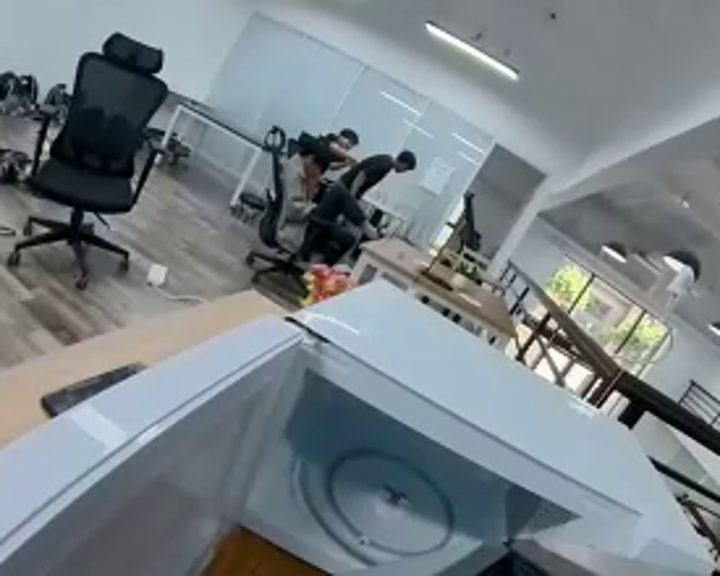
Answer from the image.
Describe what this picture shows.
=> A tilted view of a bright office shows an open white microwave in front, with desks, black office chairs and two people leaning over in the background.
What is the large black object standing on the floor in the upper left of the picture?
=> It is a black office chair with a headrest and wheels.
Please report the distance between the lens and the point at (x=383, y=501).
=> 0.45 m.
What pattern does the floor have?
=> Grey-brown wood planks
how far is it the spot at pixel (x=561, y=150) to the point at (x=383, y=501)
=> 5.11 m.
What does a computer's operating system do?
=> It manages the computer's hardware and lets other programs run on it.
